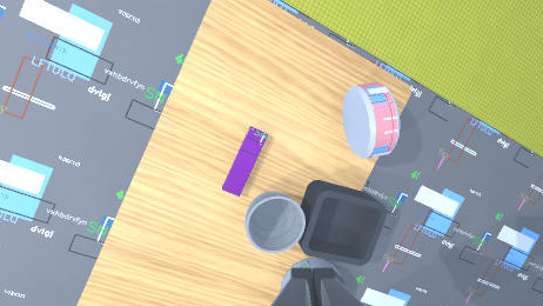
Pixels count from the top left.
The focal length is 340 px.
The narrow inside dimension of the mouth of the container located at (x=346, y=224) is 6.9 centimeters.
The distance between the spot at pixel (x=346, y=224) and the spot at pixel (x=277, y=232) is 9.6 centimeters.
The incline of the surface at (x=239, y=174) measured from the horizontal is 1°.
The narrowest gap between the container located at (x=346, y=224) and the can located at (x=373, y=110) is 4.7 centimeters.
